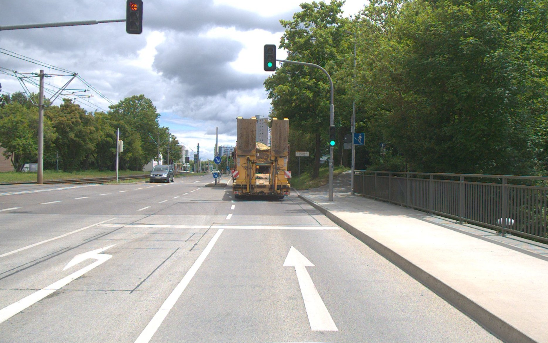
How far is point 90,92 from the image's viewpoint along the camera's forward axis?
107ft

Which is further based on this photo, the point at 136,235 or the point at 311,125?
the point at 311,125

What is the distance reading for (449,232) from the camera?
33.5 ft

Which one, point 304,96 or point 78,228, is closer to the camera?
point 78,228

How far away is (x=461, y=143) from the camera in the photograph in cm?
1703

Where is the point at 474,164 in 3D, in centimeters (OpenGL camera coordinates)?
(741, 23, -1739)

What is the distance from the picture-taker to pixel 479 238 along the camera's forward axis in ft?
30.7

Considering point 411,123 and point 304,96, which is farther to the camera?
point 304,96

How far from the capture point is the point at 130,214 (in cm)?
1520

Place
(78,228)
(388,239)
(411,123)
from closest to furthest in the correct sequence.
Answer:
(388,239), (78,228), (411,123)

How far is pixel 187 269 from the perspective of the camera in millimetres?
7378

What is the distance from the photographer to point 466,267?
21.9ft

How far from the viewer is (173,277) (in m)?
6.68

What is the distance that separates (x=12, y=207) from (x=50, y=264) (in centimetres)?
1064

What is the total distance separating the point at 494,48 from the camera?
1510cm

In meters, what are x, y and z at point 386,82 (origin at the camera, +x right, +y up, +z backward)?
(5.08, 3.81, -21.33)

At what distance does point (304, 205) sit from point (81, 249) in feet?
36.9

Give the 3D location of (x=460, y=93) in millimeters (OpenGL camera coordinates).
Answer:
(6184, 2455, -15593)

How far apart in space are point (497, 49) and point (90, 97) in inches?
1077

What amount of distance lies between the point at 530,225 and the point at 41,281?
332 inches

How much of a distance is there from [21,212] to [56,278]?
9880 millimetres

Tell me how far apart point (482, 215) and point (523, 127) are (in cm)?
751

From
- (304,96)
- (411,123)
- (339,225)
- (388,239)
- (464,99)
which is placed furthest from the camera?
(304,96)
